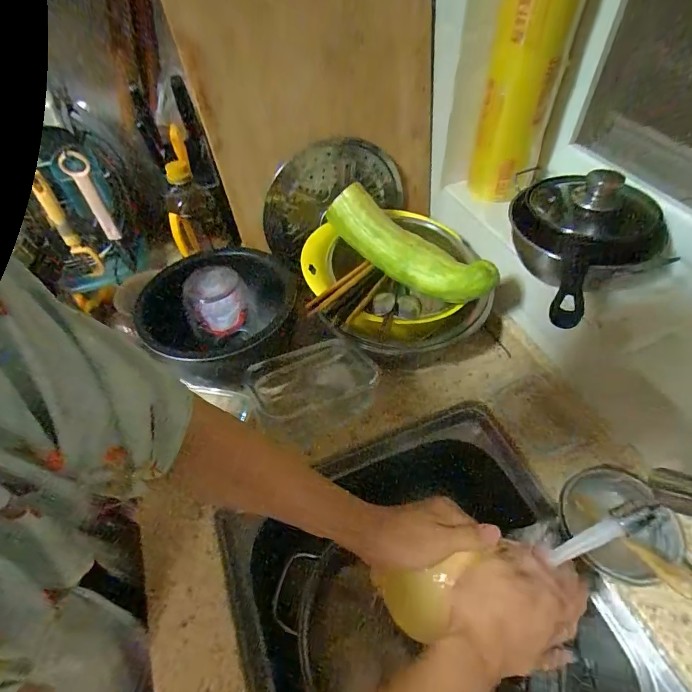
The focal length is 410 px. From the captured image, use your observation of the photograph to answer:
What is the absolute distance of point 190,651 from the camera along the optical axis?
0.438m

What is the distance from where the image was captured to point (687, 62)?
0.482m

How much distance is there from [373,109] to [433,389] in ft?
1.481

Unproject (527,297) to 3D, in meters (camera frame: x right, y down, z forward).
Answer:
(0.256, -0.068, 0.578)

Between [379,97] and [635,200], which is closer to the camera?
[635,200]

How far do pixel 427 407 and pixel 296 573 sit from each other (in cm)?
29.0

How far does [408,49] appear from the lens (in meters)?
0.520

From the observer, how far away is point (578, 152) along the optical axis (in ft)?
2.009

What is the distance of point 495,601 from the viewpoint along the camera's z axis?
315 mm

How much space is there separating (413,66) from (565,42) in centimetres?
21.0

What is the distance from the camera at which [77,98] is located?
0.619 metres

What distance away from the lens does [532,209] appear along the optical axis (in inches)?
20.62

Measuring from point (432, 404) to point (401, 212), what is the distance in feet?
1.044

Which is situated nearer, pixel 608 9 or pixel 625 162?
pixel 608 9

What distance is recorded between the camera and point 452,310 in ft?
1.861

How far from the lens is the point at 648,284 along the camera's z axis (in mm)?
485

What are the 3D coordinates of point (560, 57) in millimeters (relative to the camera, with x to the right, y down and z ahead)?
(315, -424, 601)

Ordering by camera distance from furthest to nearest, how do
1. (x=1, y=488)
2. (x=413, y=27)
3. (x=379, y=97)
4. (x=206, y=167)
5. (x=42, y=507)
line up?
(x=206, y=167) > (x=379, y=97) > (x=413, y=27) > (x=42, y=507) > (x=1, y=488)

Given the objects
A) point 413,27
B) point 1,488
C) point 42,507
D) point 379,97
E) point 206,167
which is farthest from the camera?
point 206,167

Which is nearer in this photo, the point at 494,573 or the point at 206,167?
the point at 494,573

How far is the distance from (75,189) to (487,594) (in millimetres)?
773

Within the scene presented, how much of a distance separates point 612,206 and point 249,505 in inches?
22.56

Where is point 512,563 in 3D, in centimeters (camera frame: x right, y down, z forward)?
(13.9, 18.1, 34.2)
